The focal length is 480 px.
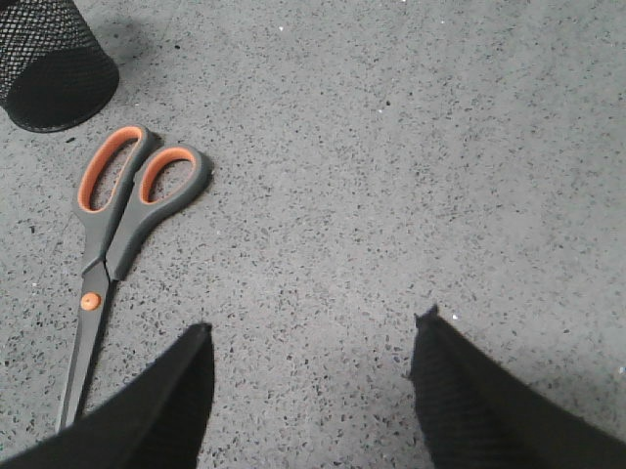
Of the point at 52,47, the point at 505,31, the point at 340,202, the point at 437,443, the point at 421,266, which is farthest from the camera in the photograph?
the point at 505,31

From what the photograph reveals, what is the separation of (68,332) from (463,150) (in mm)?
250

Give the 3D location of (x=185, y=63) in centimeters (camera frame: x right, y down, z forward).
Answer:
(-9.8, -12.0, 36.1)

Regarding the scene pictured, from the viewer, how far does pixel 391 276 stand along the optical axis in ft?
0.85

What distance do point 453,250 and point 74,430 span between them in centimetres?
22.2

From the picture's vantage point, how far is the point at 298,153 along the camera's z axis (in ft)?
1.01

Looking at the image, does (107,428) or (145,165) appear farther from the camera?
(145,165)

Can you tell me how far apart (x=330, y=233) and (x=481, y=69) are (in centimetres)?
16.2

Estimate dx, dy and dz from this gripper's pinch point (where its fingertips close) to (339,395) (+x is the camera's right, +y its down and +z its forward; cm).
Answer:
(1.0, 5.1, 11.4)

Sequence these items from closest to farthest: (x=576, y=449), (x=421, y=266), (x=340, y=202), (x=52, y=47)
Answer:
(x=576, y=449) → (x=421, y=266) → (x=340, y=202) → (x=52, y=47)

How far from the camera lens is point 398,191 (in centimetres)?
28.6

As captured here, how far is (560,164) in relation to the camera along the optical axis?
0.28 meters

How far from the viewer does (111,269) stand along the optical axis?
0.884ft

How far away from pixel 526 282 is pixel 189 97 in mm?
251

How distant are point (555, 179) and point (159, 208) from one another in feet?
0.76

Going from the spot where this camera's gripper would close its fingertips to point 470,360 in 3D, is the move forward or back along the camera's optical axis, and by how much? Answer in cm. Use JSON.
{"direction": "back", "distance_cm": 2.7}

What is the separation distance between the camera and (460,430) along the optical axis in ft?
0.28

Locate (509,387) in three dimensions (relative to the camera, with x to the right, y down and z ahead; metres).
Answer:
(0.032, 0.027, 0.081)

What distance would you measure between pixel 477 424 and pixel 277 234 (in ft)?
0.69

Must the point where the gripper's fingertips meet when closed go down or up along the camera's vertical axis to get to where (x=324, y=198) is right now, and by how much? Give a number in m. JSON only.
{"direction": "up", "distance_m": 0.047}

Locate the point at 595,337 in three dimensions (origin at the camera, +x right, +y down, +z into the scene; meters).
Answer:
(0.135, 0.055, 0.234)

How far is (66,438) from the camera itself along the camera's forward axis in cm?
7.0

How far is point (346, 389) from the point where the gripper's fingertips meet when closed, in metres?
0.13

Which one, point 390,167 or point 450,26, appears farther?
point 450,26

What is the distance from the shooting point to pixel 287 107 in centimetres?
32.9

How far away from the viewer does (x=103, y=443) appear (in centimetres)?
6.8
